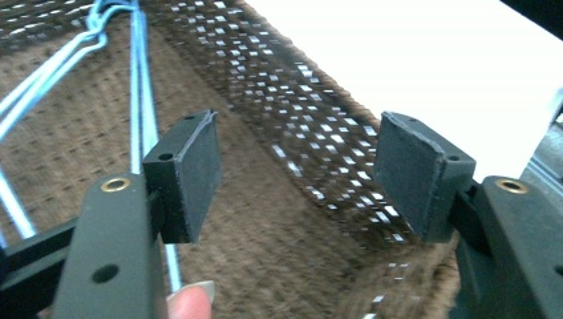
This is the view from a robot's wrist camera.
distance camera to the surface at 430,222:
0.09m
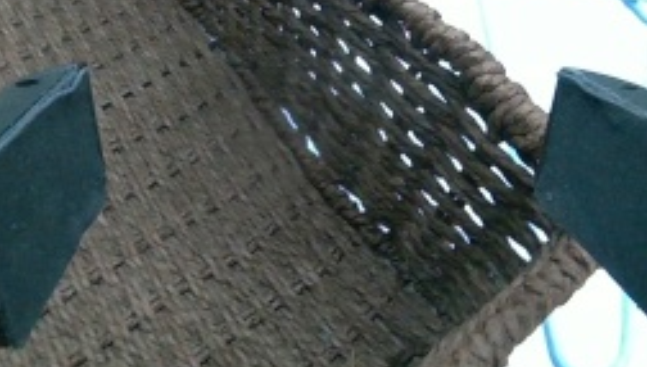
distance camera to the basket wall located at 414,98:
0.17m
